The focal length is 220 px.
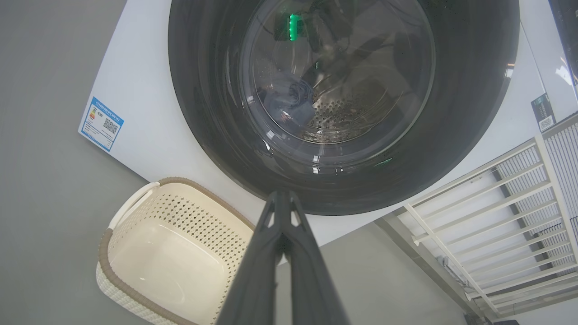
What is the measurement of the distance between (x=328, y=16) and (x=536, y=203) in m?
1.981

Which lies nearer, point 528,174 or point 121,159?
point 121,159

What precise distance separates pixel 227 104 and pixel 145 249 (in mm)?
348

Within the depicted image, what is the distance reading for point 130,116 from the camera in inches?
16.16

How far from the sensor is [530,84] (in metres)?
0.309

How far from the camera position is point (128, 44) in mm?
338

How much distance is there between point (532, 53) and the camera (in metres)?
0.287

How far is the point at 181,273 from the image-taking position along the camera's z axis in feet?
1.559

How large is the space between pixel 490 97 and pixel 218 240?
576mm

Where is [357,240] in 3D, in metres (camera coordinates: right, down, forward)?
(0.369, 0.366, 1.215)

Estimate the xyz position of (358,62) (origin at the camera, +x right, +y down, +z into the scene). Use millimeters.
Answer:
(104, -171, 334)

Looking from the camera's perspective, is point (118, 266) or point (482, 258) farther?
point (482, 258)

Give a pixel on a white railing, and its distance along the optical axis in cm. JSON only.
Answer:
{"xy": [505, 202], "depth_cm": 142.1}

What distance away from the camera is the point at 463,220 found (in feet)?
5.066

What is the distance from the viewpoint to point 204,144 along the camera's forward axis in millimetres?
390

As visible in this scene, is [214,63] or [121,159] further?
[121,159]

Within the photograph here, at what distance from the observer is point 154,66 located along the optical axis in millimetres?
352

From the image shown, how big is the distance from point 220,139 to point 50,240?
12.89 inches
